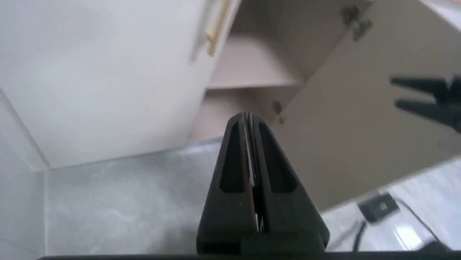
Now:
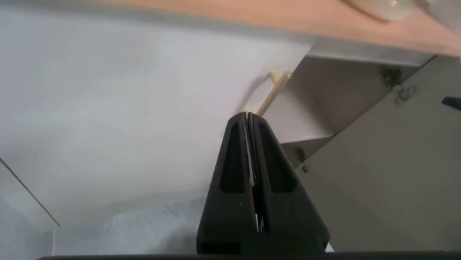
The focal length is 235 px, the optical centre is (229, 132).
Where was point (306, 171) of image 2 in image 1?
[283, 122]
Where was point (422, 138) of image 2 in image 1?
[377, 69]
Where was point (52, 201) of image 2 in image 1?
[38, 136]
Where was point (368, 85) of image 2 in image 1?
[331, 27]
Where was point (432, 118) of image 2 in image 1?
[384, 48]
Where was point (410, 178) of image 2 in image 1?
[369, 110]
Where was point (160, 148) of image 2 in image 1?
[132, 79]
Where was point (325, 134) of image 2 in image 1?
[295, 80]
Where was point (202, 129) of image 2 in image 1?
[169, 60]
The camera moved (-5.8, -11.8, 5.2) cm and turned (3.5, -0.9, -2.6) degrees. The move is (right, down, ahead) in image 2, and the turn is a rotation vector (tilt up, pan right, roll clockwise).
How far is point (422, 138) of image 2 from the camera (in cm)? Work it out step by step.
Match in image 1: (377, 69)
Lens distortion: small
Corrected for the turn = (377, 69) rotated by (-3.5, 0.9, 2.6) degrees = (383, 90)
Shift in y = 90 - 138 = -48 px
Pixels from centre = 90 - 132 = -42 px
Depth = (focal length * move down - pixels from centre * move ahead) / shift = (235 * (-11.8) - (-42) * 5.2) / (-48) = (-2773 - (-218.4)) / (-48) = -2554.6 / (-48) = 53.2 cm
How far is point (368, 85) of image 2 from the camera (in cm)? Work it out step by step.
Match in image 1: (331, 27)
Lens distortion: small
Corrected for the turn = (331, 27) rotated by (-3.5, 0.9, 2.6) degrees = (337, 48)
Shift in y = 48 - 85 = -37 px
Pixels from centre = 48 - 132 = -84 px
Depth = (focal length * move down - pixels from centre * move ahead) / shift = (235 * (-11.8) - (-84) * 5.2) / (-37) = (-2773 - (-436.8)) / (-37) = -2336.2 / (-37) = 63.1 cm
